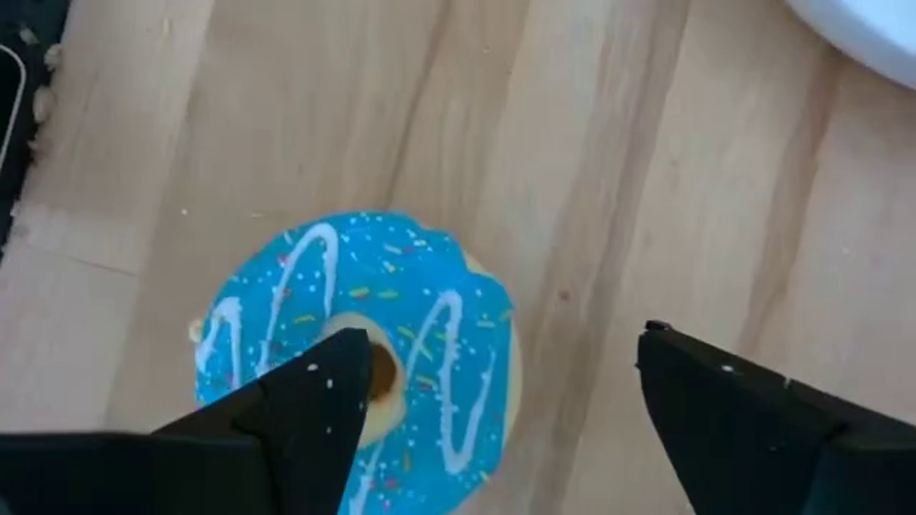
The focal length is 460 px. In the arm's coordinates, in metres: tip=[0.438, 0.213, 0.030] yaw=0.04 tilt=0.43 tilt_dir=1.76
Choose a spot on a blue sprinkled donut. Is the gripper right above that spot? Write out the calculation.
Blue sprinkled donut: at (424, 312)
Where the gripper would land: (505, 338)
Error right in the image: about -0.019 m
Error up in the image: about 0.006 m
Image right, in the arm's axes = (cos(yaw), sin(yaw)) = (cos(0.04), sin(0.04)) = (0.999, 0.040)
Image up, in the arm's axes = (-sin(yaw), cos(yaw)) = (-0.040, 0.999)
Move = error right * image right + error up * image up = -0.019 * (0.999, 0.040) + 0.006 * (-0.040, 0.999) = (-0.019, 0.005) m
Target = tip + move = (0.438, 0.213) + (-0.019, 0.005) = (0.419, 0.218) m
Distance to move = sqrt((-0.019)^2 + 0.005^2) = 0.01965 m
Lined up (within 0.02 m)? 0.01965 < 0.02, so yes
